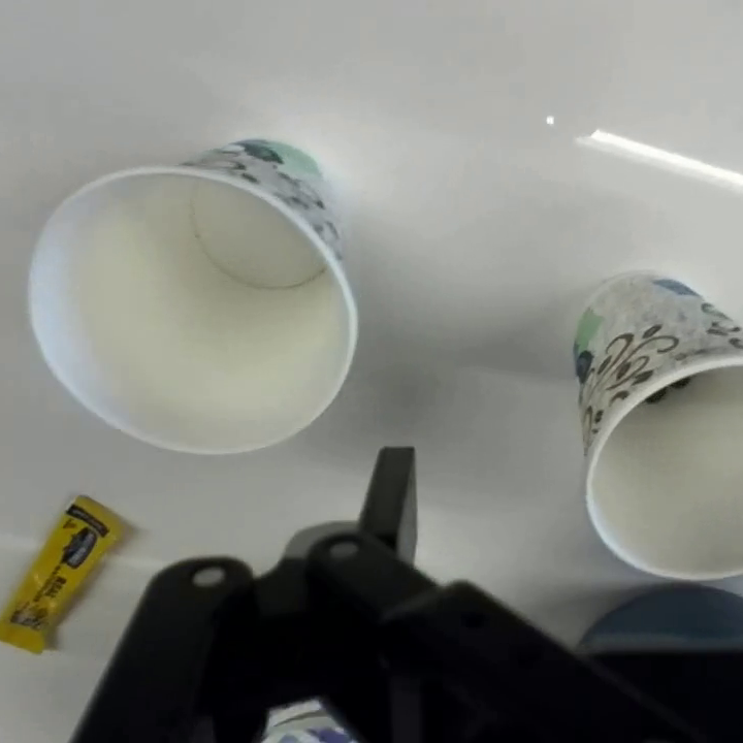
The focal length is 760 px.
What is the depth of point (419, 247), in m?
0.32
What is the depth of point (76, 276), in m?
0.22
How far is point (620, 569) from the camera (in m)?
0.42
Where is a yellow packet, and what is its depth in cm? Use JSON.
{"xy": [88, 529], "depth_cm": 37.8}
